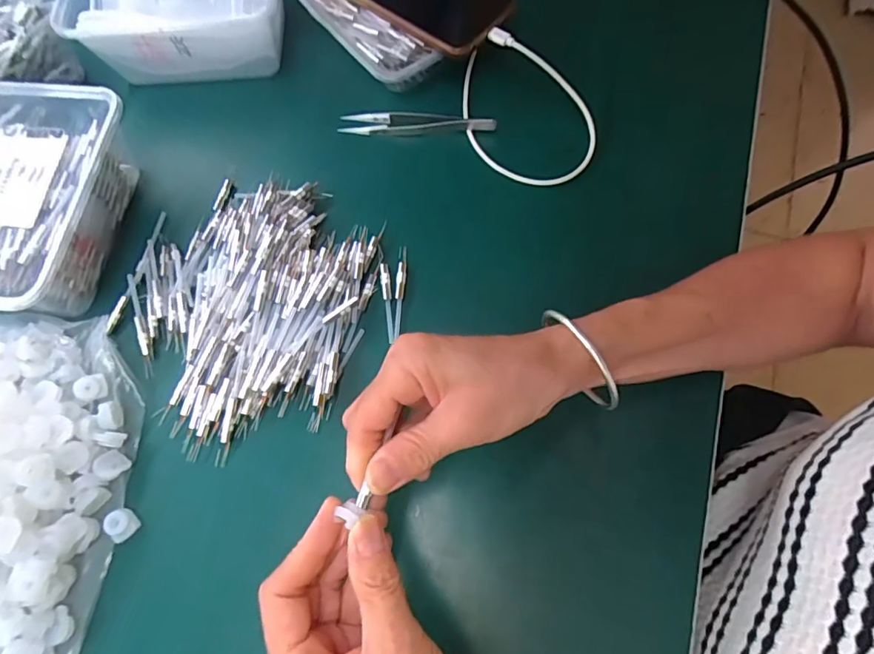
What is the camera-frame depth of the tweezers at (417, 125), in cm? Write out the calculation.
Edge pixels: (344, 123), (497, 123)
Physical size across the view ≈ 12.2 cm
Size in the image = 497 − 344 = 153 px
Focal length ≈ 510 px
Depth = focal length × physical size ÷ size in the image = 510 × 12.2 ÷ 153 = 40.7 cm
